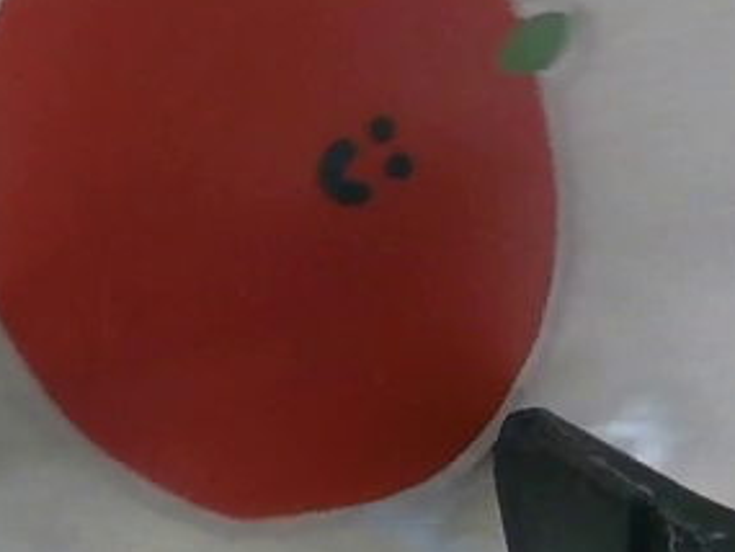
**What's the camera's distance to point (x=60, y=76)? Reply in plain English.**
Judging by eye, point (x=60, y=76) is 5 in from the camera.

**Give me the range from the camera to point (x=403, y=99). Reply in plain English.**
From where the picture was taken, point (x=403, y=99) is about 6 in away.

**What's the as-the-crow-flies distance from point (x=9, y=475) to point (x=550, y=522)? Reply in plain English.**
A straight line from point (x=9, y=475) to point (x=550, y=522) would be 3 in long.

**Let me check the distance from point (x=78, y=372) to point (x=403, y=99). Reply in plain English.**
Measured in 3D, the distance from point (x=78, y=372) to point (x=403, y=99) is 2 in.

